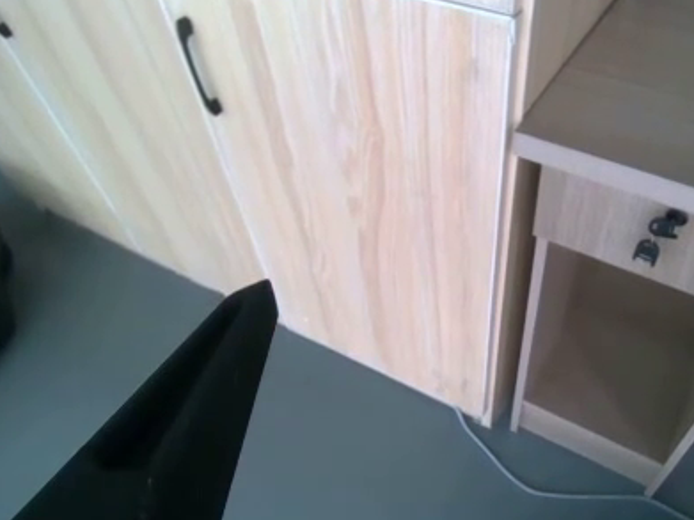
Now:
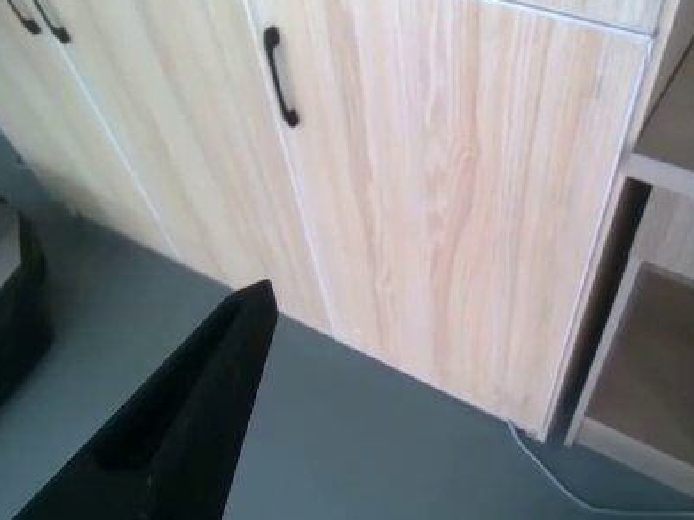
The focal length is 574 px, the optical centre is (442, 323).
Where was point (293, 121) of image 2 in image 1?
[216, 110]
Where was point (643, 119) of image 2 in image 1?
[526, 100]
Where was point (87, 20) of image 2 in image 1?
[24, 14]
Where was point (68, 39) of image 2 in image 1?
[10, 34]
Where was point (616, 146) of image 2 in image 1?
[500, 126]
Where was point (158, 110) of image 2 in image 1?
[100, 103]
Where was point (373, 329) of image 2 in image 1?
[318, 316]
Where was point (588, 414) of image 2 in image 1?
[526, 398]
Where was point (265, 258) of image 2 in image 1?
[215, 247]
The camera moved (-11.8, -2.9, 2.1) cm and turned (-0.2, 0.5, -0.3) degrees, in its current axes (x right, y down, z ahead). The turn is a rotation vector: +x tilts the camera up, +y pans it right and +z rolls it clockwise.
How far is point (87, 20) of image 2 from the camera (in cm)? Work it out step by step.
Same point in image 1: (24, 14)
Lens distortion: small
Without the rotation = (24, 14) rotated by (0.2, -0.5, 0.3) degrees = (17, 7)
Disparity in x = 17 - 87 = -70 px
Pixels from centre = 17 - 442 = -425 px
Depth = (focal length * move right - pixels from centre * move ahead) / disparity = (574 * (-11.8) - (-425) * 2.1) / (-70) = (-6773.2 - (-892.5)) / (-70) = -5880.7 / (-70) = 84.0 cm
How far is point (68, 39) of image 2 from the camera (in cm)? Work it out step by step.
Same point in image 1: (10, 34)
Lens distortion: small
Without the rotation = (10, 34) rotated by (0.2, -0.5, 0.3) degrees = (3, 27)
Disparity in x = 3 - 68 = -65 px
Pixels from centre = 3 - 442 = -439 px
Depth = (focal length * move right - pixels from centre * move ahead) / disparity = (574 * (-11.8) - (-439) * 2.1) / (-65) = (-6773.2 - (-921.9)) / (-65) = -5851.3 / (-65) = 90.0 cm
